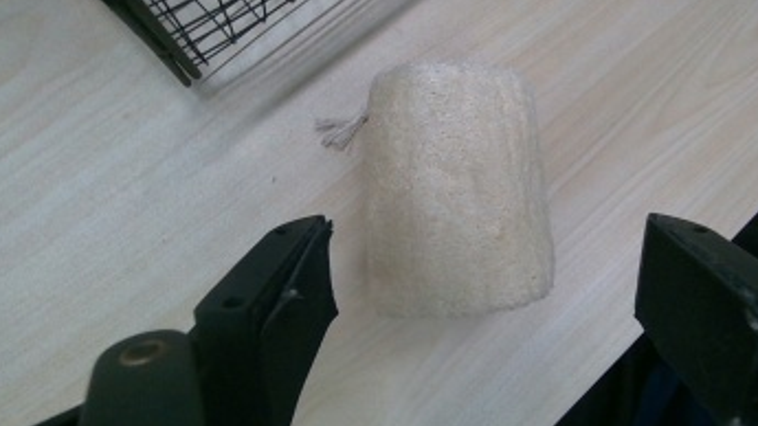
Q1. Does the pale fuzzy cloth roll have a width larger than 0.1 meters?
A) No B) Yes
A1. A

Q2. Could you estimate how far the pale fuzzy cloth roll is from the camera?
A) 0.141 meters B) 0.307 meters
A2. A

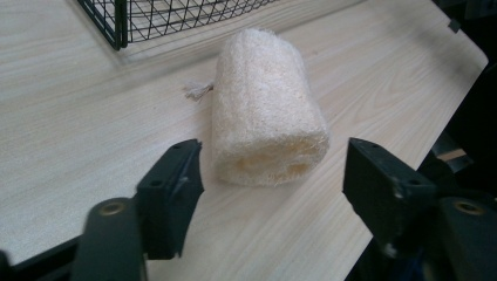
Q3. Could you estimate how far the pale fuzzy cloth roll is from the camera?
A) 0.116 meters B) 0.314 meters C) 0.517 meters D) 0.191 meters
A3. A

